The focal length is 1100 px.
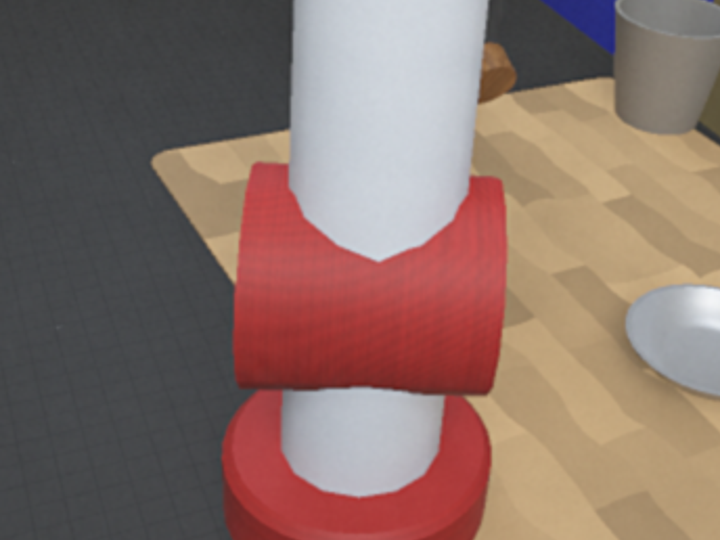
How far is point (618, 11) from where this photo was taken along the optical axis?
2.498 feet

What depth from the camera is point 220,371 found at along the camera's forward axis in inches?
21.81

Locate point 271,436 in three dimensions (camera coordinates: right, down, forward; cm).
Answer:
(-3.5, 6.7, 46.6)

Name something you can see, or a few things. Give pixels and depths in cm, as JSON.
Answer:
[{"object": "cup", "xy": [668, 63], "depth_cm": 74.6}, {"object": "bowl", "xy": [714, 342], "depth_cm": 57.8}]

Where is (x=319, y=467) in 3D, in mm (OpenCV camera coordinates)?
(-15, 76, 437)

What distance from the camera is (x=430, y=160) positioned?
365 mm

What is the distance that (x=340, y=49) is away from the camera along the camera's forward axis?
348 mm

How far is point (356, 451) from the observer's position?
1.399 ft

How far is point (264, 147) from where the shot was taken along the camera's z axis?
29.08 inches

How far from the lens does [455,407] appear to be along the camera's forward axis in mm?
483

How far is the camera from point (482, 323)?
1.251 feet

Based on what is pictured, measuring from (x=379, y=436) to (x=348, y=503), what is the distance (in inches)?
1.27
